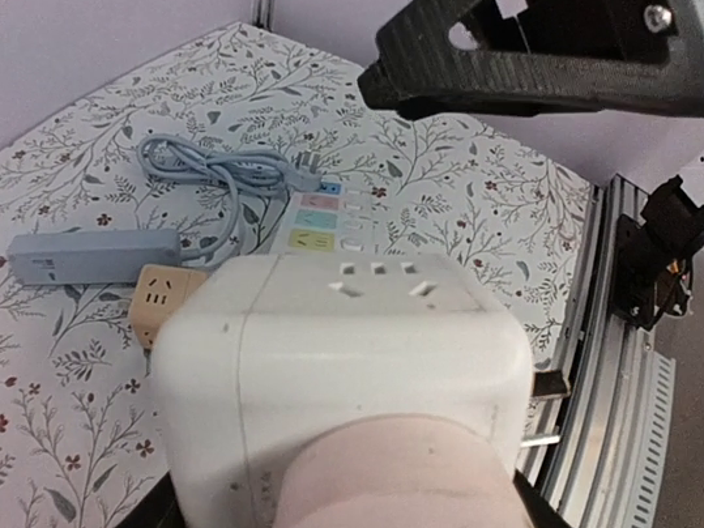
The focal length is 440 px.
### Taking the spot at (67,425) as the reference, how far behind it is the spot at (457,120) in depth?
36.0 cm

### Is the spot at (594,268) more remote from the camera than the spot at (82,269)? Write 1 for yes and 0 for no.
1

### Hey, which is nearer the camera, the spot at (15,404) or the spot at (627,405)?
the spot at (15,404)

